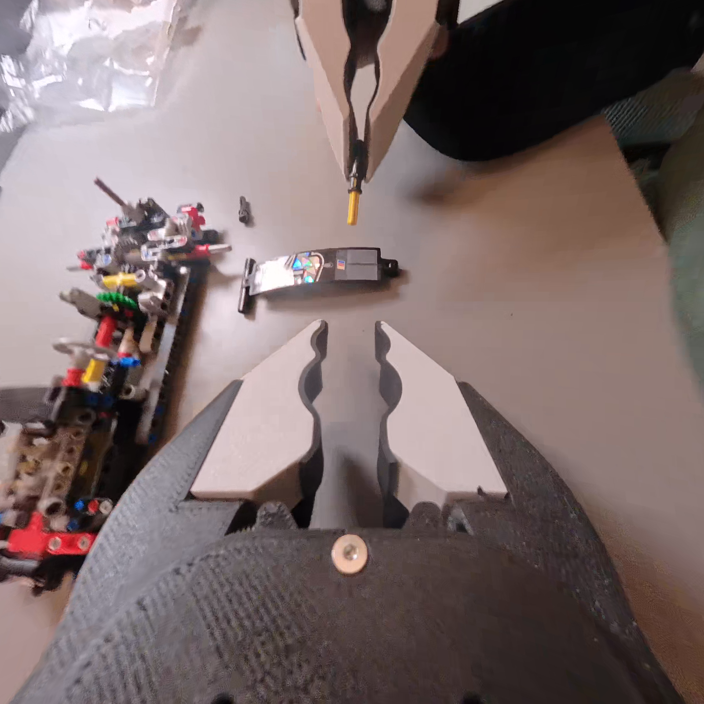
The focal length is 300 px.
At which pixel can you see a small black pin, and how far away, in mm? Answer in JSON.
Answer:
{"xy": [245, 208], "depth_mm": 222}

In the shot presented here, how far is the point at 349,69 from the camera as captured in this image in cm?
13.5

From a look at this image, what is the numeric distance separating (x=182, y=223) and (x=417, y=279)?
0.535 ft

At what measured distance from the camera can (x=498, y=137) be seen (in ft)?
0.618

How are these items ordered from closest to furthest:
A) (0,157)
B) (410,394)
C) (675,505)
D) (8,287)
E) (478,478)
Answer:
(478,478) → (410,394) → (675,505) → (8,287) → (0,157)

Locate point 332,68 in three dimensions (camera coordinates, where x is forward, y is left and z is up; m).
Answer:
(0.131, 0.009, 0.126)

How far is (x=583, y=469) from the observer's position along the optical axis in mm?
127

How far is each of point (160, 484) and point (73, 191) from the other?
369mm

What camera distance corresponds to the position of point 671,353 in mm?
136

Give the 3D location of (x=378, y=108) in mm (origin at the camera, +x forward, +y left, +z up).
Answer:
(133, -12, 110)

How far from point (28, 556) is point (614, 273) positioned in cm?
31.5

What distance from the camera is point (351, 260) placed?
0.580 ft

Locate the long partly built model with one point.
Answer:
(114,343)

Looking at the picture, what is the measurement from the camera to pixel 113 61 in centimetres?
33.0

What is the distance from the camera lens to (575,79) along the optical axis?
184 millimetres

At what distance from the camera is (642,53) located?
0.185m

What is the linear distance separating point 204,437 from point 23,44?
642mm

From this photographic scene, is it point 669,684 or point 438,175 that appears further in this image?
point 438,175

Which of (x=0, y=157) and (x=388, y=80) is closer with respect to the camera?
(x=388, y=80)

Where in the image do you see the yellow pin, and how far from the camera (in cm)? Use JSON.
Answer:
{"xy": [354, 207], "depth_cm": 14.7}
